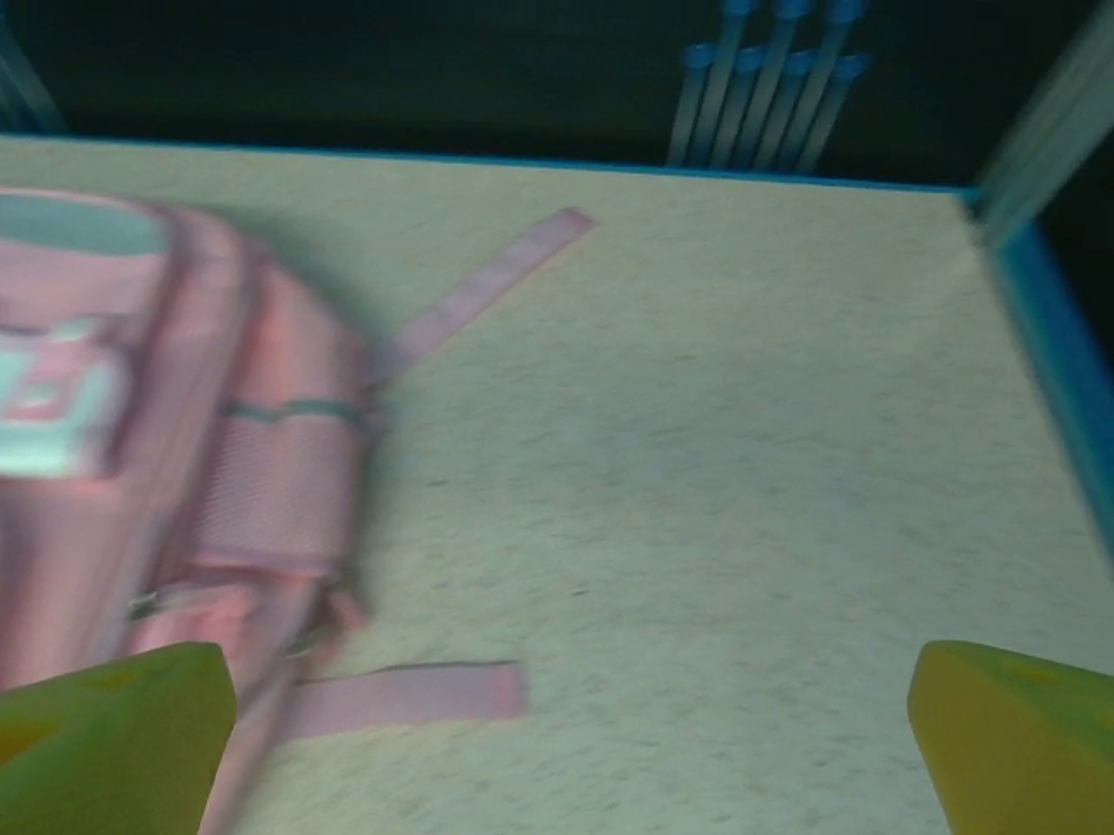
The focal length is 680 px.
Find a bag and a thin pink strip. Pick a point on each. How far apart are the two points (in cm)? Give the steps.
Bag: at (192, 425), depth ~ 30.7 cm
Thin pink strip: at (430, 691), depth ~ 33.8 cm
Difference in the image plane ~ 16.7 cm
Depth difference = 33.8 - 30.7 = 3.1 cm
Total distance = sqrt(difference in the image plane**2 + depth difference**2) = sqrt(16.7**2 + 3.1**2) = 17.0 cm
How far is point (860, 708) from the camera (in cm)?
34.6
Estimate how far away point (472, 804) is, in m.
0.313
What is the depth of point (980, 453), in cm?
43.2
